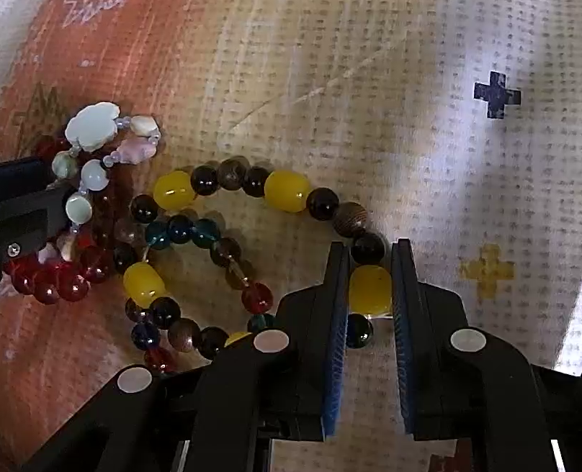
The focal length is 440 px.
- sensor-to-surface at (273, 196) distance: 133 mm.
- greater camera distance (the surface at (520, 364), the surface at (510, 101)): The surface at (510, 101).
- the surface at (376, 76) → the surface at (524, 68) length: 49 mm.
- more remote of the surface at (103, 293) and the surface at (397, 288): The surface at (103, 293).
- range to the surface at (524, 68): 120 mm.
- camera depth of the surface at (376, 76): 133 mm.
